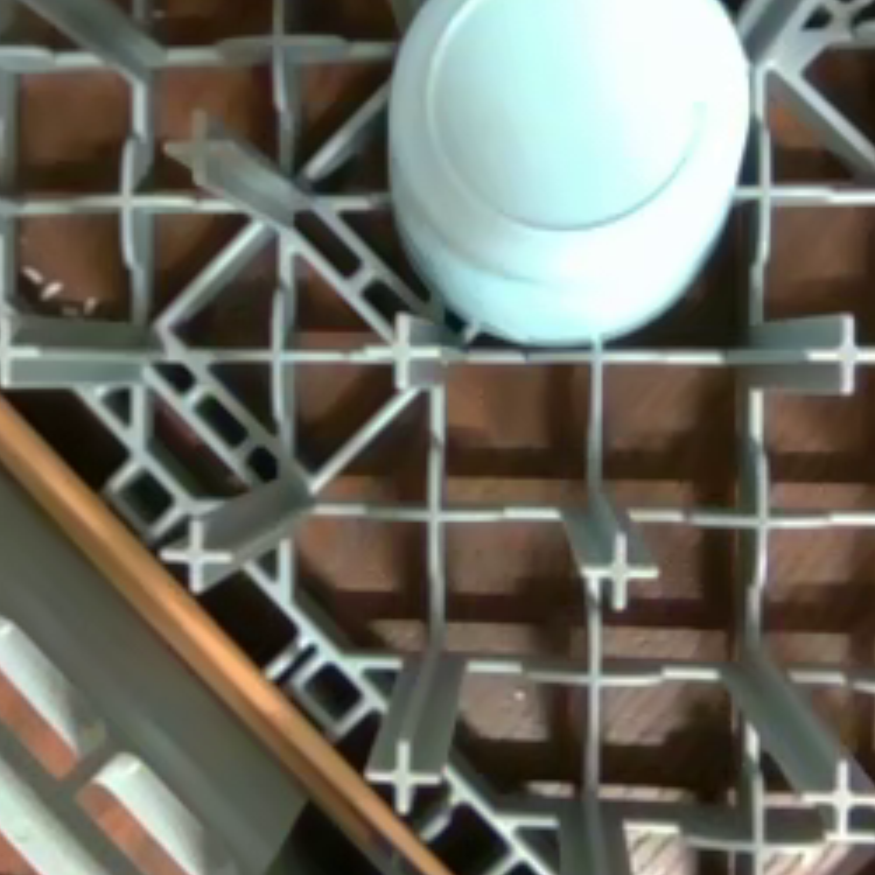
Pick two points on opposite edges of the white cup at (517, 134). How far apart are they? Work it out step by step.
Real span ~ 5.6 cm
Opposite edges: (390, 134), (743, 134)
Apparent span = 743 - 390 = 353 px
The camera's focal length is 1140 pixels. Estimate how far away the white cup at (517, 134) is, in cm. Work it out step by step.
Depth = focal length * real span / apparent span = 1140 * 5.6 / 353 = 18.1 cm
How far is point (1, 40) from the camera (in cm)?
28.5
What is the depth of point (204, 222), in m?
0.29
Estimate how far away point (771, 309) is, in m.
0.28
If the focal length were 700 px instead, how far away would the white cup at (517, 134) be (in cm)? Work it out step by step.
Depth = focal length * real span / apparent span = 700 * 5.6 / 353 = 11.1 cm
